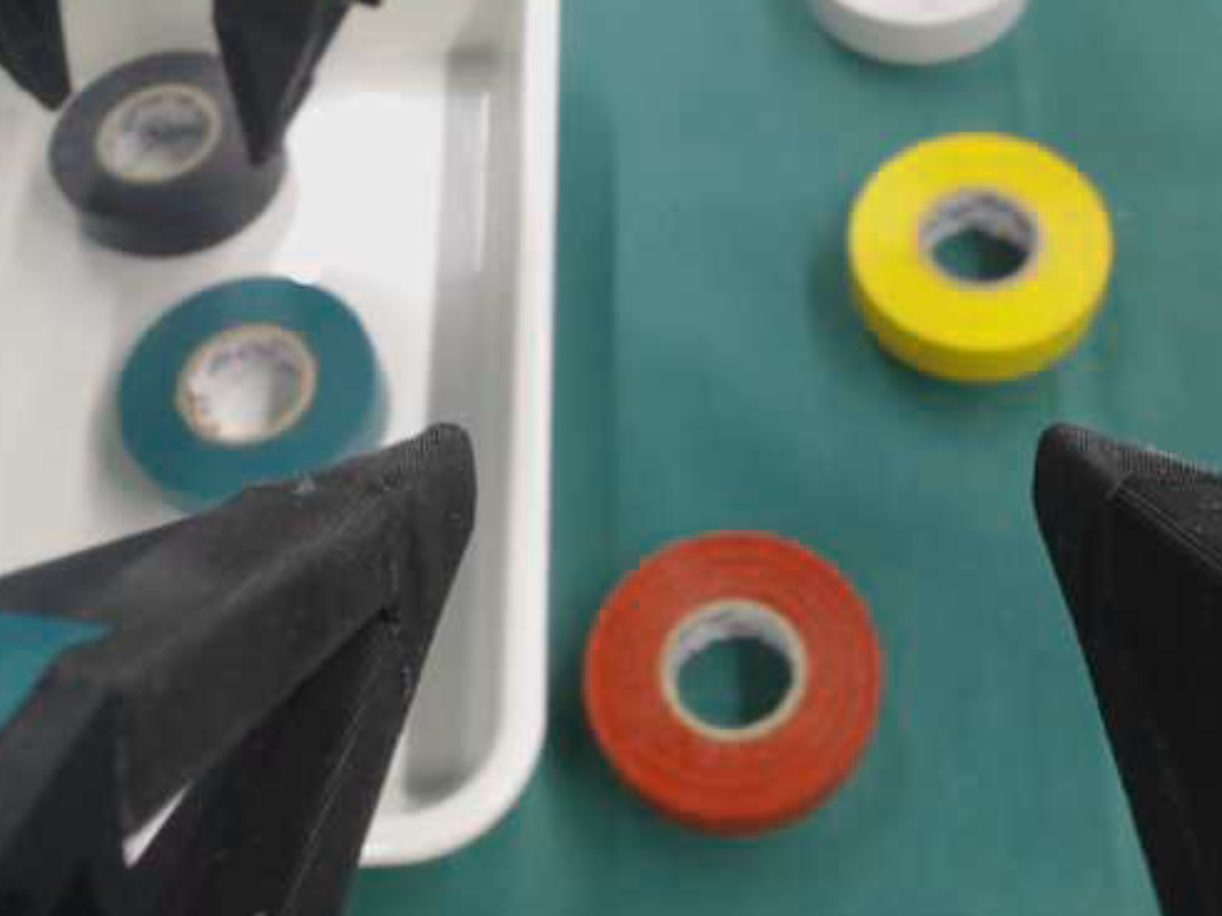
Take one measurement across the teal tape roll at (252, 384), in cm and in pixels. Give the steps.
Actual size ≈ 6.9 cm
Edge pixels: (123, 425), (369, 343)
Size in the image = sqrt((369 - 123)^2 + (425 - 343)^2) = 259 px
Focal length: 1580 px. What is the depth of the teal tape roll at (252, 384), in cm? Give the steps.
Distance = focal length * actual size / size in the image = 1580 * 6.9 / 259 = 42.1 cm
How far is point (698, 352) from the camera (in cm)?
46.0
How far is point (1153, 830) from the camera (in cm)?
13.4
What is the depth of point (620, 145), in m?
0.498
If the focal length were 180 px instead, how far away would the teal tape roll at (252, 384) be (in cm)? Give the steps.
Distance = focal length * actual size / size in the image = 180 * 6.9 / 259 = 4.8 cm
